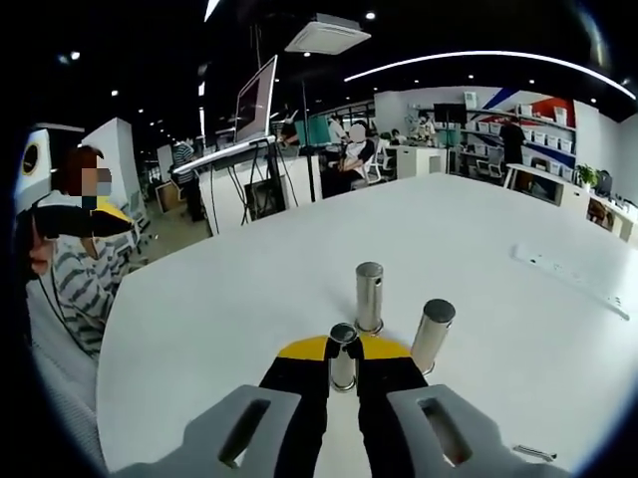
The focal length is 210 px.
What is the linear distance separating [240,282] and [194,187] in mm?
3511

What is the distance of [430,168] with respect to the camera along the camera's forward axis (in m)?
3.162

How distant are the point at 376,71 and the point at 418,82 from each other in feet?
4.579

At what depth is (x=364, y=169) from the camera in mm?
2321

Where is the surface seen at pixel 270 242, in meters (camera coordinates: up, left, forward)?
(0.003, 0.101, 0.340)

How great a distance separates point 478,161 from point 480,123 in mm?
1055

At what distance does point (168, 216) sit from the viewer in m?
3.638

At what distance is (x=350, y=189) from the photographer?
7.657 ft

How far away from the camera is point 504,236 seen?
0.949ft

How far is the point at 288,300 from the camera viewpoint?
214 millimetres

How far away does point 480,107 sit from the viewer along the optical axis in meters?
3.319

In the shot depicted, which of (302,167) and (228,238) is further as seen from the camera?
(302,167)

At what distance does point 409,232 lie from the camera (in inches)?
13.06

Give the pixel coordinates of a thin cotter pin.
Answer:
(530, 452)

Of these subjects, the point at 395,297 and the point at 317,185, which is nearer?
the point at 395,297

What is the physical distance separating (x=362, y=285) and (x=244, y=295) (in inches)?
5.90

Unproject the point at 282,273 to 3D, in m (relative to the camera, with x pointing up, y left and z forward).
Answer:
(-0.037, 0.062, 0.260)

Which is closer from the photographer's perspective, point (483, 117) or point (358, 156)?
point (358, 156)
